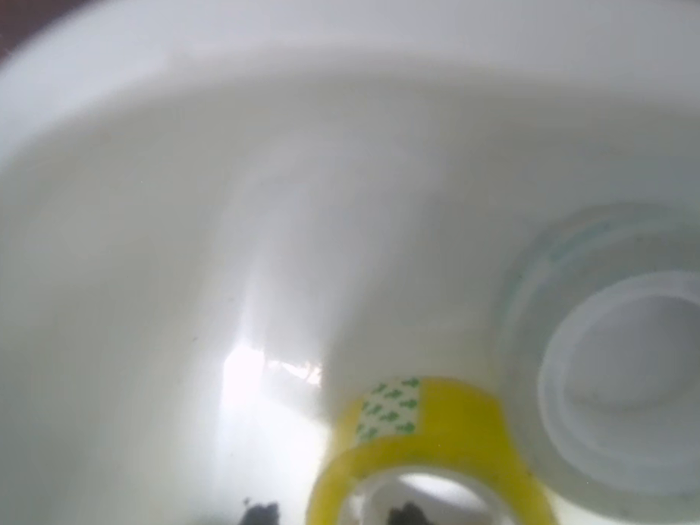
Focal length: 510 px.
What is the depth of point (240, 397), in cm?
11.6
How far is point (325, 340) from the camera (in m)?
0.108
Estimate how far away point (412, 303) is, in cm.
10.2
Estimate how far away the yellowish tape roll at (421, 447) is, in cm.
9.4
